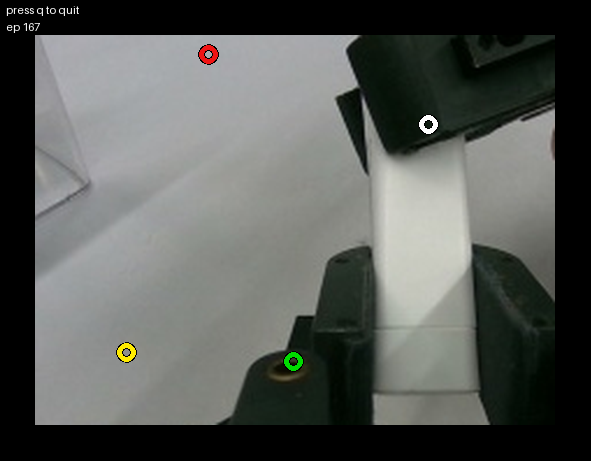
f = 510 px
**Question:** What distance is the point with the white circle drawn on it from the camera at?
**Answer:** 81 millimetres

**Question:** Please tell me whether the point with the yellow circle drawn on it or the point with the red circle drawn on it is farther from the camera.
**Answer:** the point with the red circle drawn on it

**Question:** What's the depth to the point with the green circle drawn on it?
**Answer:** 70 millimetres

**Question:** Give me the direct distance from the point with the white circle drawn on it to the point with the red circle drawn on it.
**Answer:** 262 millimetres

